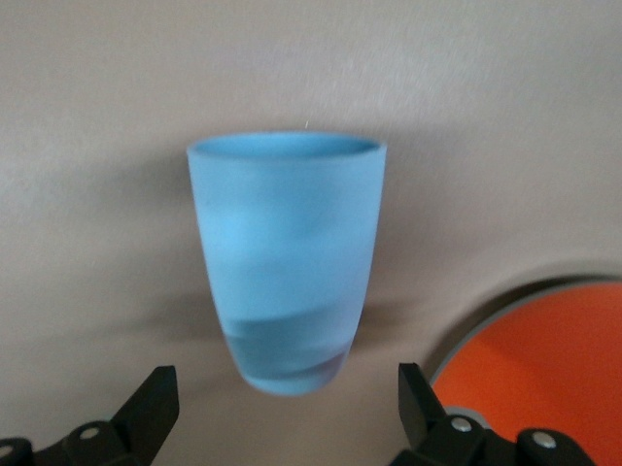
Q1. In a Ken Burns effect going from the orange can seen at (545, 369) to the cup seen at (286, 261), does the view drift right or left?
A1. left

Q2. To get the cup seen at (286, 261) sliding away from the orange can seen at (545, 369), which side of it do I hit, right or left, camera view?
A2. right

